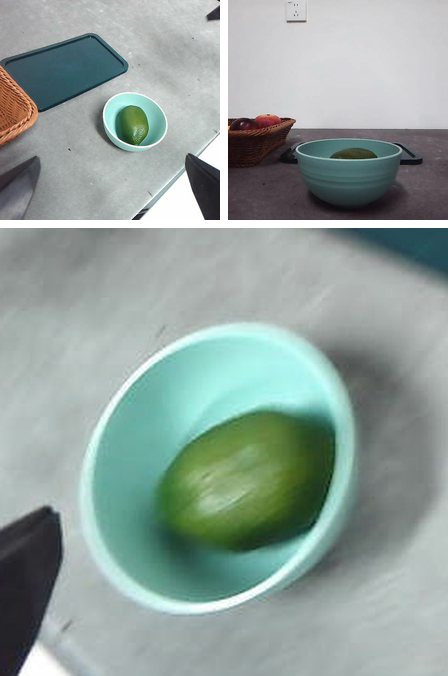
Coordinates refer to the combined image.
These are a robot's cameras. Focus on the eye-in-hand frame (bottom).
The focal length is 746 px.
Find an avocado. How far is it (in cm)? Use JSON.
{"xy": [242, 477], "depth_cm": 29.6}
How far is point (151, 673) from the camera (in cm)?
33.4
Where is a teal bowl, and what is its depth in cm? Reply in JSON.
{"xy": [132, 452], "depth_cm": 33.3}
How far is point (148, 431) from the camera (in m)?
0.340
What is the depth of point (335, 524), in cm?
29.4
